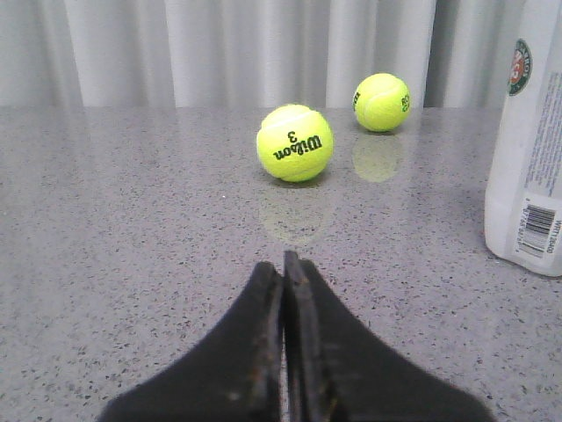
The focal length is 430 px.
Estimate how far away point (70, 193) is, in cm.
38.1
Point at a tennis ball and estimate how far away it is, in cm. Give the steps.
Location: (293, 140)
Edge pixels: (256, 143), (332, 143)
Span in pixels = 332 - 256 = 76 px
Actual span ≈ 6.6 cm
Depth = focal length × actual span / span in pixels = 430 × 6.6 / 76 = 37.3 cm
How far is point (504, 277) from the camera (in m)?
0.257
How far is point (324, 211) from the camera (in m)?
0.339
